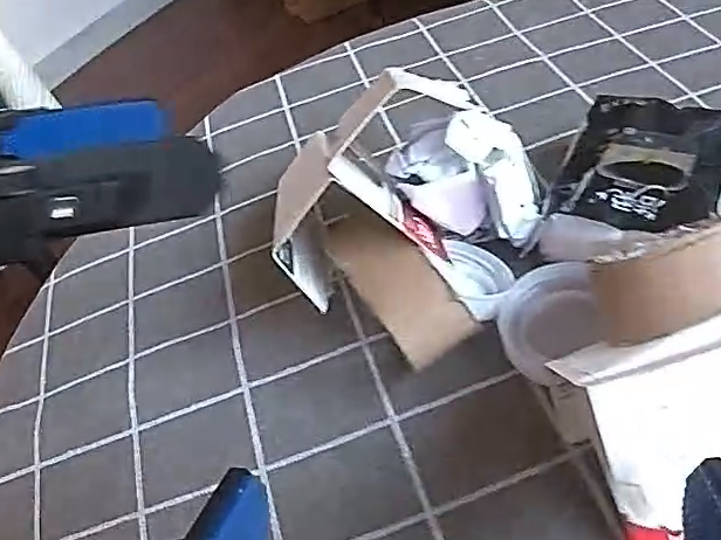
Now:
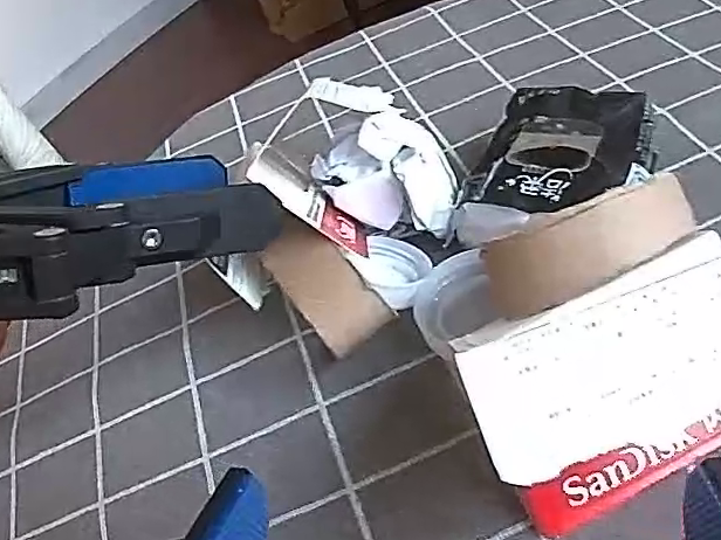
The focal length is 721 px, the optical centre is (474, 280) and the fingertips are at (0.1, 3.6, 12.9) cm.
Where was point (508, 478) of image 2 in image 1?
[630, 517]
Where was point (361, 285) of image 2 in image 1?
[447, 294]
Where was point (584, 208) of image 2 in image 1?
[704, 235]
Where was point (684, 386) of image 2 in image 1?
out of view
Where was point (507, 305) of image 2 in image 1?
[618, 330]
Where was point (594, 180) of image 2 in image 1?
[692, 201]
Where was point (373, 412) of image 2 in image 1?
[450, 430]
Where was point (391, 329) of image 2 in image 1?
[471, 341]
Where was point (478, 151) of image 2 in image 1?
[556, 157]
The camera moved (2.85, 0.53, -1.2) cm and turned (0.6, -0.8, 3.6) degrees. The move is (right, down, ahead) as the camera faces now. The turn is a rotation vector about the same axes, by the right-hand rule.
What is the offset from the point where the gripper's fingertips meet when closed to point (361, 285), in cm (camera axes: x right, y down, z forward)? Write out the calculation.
In image 1: (447, 294)
Lens distortion: small
Corrected for the turn = (447, 294) rotated by (-0.6, 0.8, -3.6) degrees = (458, 303)
Shift in x = 458 − 361 = 97 px
Pixels from centre = 458 − 474 = -16 px
Depth = (focal length × move right − pixels from centre × move ahead) / shift = (721 × 2.85 − (-16) × (-1.2)) / 97 = (2054.85 − 19.2) / 97 = 2035.65 / 97 = 21.0 cm
Right of the camera = (x − centre x) × depth / focal length = (361 − 474) × 21.0 / 721 = -3.3 cm
Down from the camera = (y − centre y) × depth / focal length = (285 − 280) × 21.0 / 721 = 0.1 cm
Offset = (right, down, depth) − fingertips = (-3.3, 0.1, 21.0) − (0.1, 3.6, 12.9) = (-3.4, -3.5, 8.1) cm
Between the fingers? no
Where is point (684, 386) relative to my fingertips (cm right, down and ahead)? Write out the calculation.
In image 1: out of view, so can't triangulate
Depth by eye ≈ 14.2 cm
Right of the camera ≈ 4.3 cm
Down from the camera ≈ 2.2 cm
Offset = (right, down, depth) − fingertips = (4.3, 2.2, 14.2) − (0.1, 3.6, 12.9) = (4.2, -1.4, 1.3) cm
Between the fingers? no
